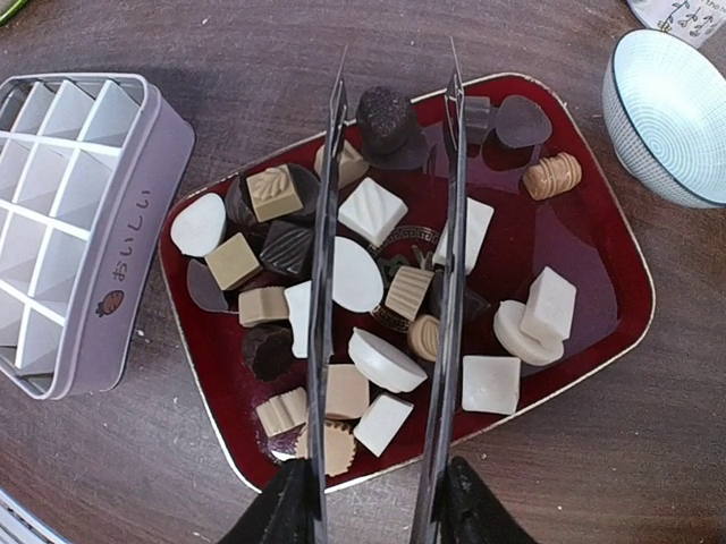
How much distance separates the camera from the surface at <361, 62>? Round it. 22 cm.
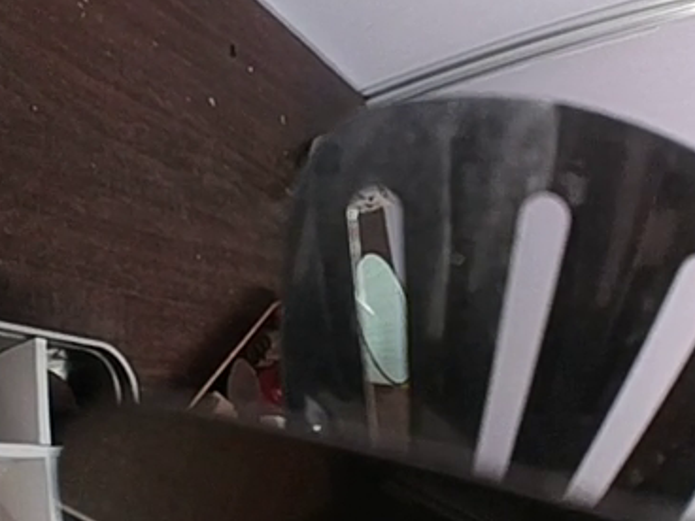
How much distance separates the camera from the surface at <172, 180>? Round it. 41 cm.
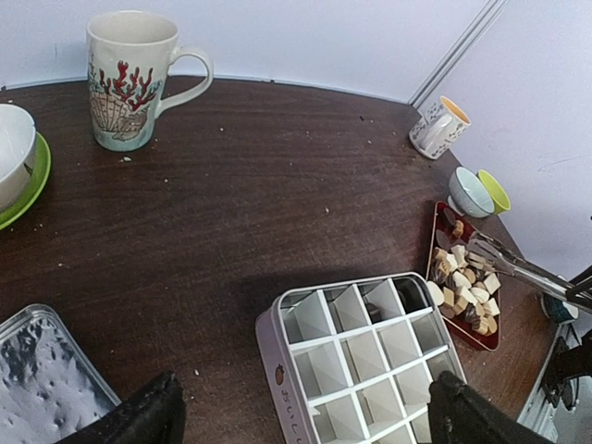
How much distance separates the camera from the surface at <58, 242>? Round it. 22 cm.
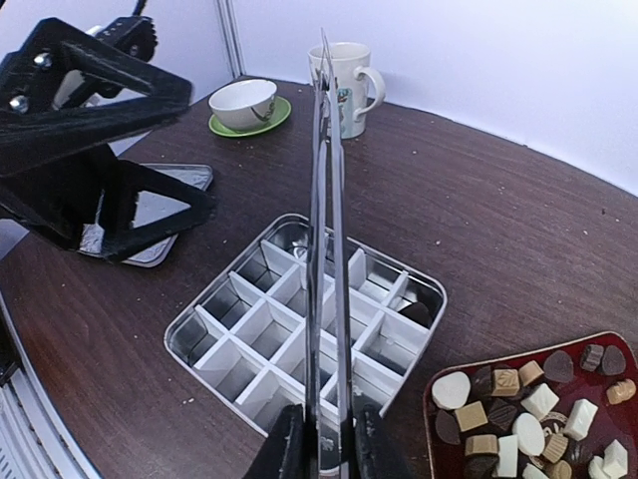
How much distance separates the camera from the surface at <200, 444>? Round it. 24 cm.
